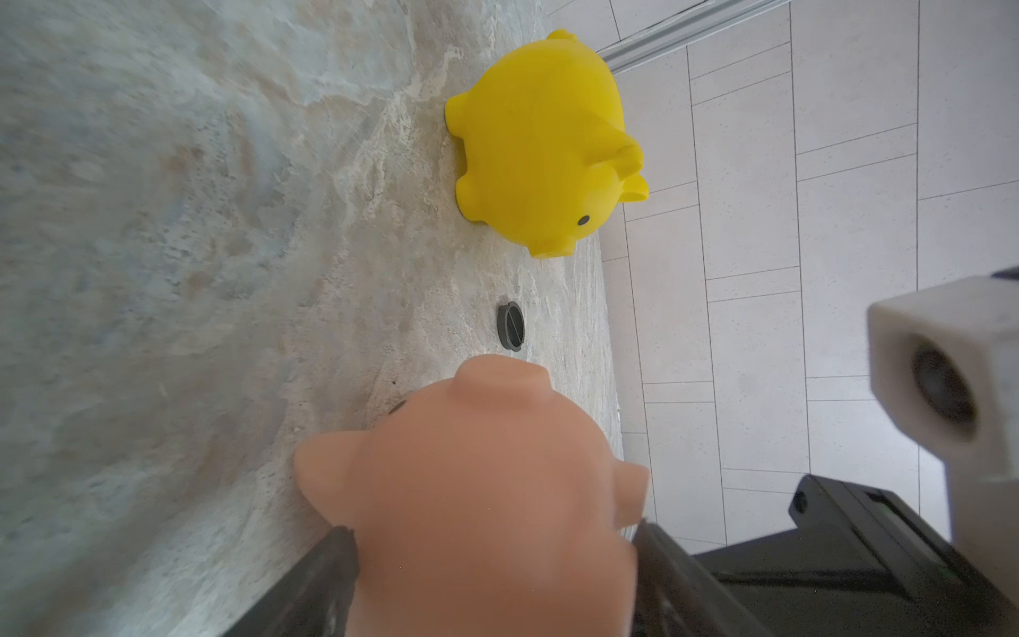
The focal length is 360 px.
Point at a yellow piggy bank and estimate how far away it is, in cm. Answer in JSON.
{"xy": [553, 155], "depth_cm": 19.7}
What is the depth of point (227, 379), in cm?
10.8
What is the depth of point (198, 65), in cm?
10.7
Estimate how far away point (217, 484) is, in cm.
10.3
